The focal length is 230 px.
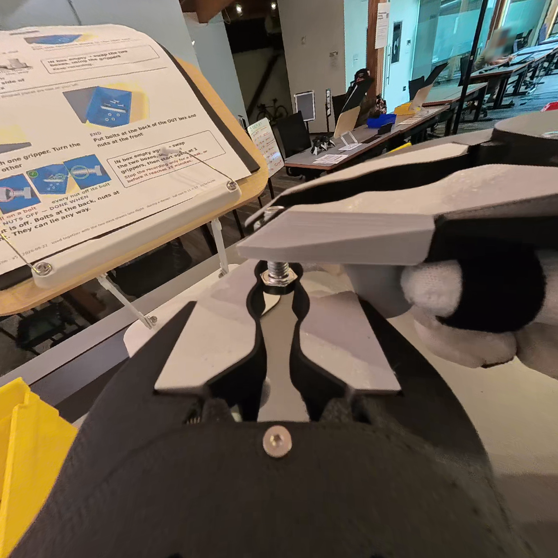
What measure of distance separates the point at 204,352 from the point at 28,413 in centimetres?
23.6

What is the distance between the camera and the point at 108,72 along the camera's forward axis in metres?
0.282

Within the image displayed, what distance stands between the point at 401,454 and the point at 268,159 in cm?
175.5

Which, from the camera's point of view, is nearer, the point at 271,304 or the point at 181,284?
the point at 271,304

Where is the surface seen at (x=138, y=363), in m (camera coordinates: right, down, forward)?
(-0.041, 0.025, 0.069)

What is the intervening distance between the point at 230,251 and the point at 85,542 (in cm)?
49.5

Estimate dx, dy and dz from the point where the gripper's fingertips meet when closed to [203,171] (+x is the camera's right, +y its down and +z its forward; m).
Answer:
(-0.091, -0.118, 0.139)

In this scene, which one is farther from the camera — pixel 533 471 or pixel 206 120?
pixel 206 120

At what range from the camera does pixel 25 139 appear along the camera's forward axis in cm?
23.4

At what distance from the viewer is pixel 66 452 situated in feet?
0.695

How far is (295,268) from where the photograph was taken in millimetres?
115

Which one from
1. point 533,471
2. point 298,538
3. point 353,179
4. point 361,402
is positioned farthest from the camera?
point 533,471

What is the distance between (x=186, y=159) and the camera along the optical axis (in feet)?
0.924

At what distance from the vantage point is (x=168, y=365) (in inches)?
2.70

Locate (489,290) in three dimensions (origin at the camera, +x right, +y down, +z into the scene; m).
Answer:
(0.062, 0.003, 0.069)

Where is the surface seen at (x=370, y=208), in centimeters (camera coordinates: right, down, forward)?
(2.8, -2.2, 7.3)

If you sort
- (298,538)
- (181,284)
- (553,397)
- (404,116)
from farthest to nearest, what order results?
(404,116) → (181,284) → (553,397) → (298,538)

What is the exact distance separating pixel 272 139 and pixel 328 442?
1841 mm

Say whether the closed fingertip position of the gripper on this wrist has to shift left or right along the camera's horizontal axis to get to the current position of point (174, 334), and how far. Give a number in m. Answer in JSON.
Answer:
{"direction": "left", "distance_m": 0.035}

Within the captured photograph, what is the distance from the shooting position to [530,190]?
62 millimetres

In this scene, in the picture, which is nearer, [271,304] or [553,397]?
[553,397]

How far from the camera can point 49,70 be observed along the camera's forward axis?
0.263m

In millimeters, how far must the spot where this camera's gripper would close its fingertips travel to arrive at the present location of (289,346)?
182

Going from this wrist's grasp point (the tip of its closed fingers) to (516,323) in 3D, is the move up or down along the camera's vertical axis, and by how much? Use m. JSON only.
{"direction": "down", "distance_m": 0.024}

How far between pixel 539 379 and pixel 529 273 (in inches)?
9.49

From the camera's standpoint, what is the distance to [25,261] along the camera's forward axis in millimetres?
205

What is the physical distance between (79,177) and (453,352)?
345mm
